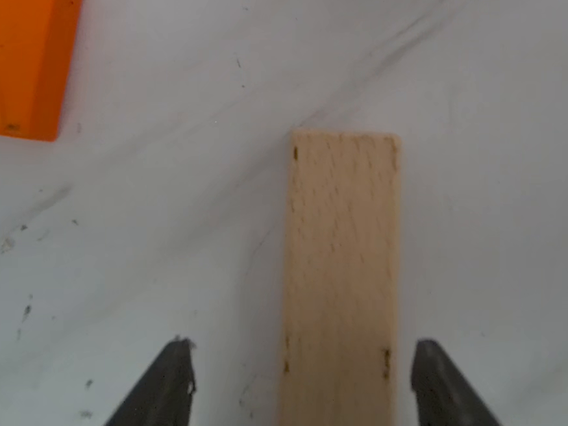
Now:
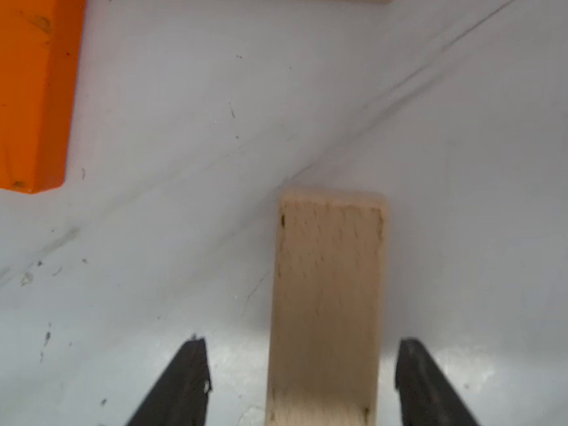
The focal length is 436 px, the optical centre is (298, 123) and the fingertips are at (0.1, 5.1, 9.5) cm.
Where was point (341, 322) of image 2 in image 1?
[358, 257]
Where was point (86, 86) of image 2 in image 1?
[87, 39]
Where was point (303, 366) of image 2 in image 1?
[319, 307]
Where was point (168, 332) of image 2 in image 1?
[164, 299]
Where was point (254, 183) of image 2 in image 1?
[261, 132]
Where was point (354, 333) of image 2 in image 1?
[371, 268]
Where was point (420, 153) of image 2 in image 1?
[425, 96]
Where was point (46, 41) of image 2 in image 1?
out of view
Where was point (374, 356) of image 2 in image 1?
[392, 292]
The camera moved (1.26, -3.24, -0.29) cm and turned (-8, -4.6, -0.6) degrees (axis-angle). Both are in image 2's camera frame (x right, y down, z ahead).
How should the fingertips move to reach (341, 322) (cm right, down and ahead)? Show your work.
In image 1: (358, 257)
Lens distortion: small
Without the rotation = (358, 257) rotated by (8, 4.6, 0.6) degrees = (391, 195)
Disparity in y = 195 - 322 = -127 px
Pixels from centre = 195 - 123 = 72 px
Depth = (focal length · move down - pixels from centre · move ahead) / disparity = (436 · (-3.24) - 72 · (-0.29)) / (-127) = (-1412.64 - (-20.88)) / (-127) = -1391.76 / (-127) = 11.0 cm
Right of the camera ≈ 1.1 cm
Down from the camera ≈ 4.7 cm
From the fingertips = (right, down, depth) - fingertips = (1.1, 4.7, 11.0) - (0.1, 5.1, 9.5) = (1.0, -0.4, 1.5) cm
Would closing now pinch that exact spot? maybe
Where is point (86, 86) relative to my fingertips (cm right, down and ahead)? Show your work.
In image 1: (87, 39)
Lens distortion: small
Without the rotation = (87, 39) rotated by (8, 4.6, 0.6) degrees = (123, -24)
Disparity in y = -24 - 86 = -110 px
Pixels from centre = -24 - 123 = -147 px
Depth = (focal length · move down - pixels from centre · move ahead) / disparity = (436 · (-3.24) - (-147) · (-0.29)) / (-110) = (-1412.64 - 42.63) / (-110) = -1455.27 / (-110) = 13.2 cm
Right of the camera = (x - centre x) · depth / focal length = (86 - 298) · 13.2 / 436 = -6.4 cm
Down from the camera = (y - centre y) · depth / focal length = (86 - 123) · 13.2 / 436 = -1.1 cm
From the fingertips = (right, down, depth) - fingertips = (-6.4, -1.1, 13.2) - (0.1, 5.1, 9.5) = (-6.5, -6.2, 3.7) cm
Would closing now pinch that exact spot? no
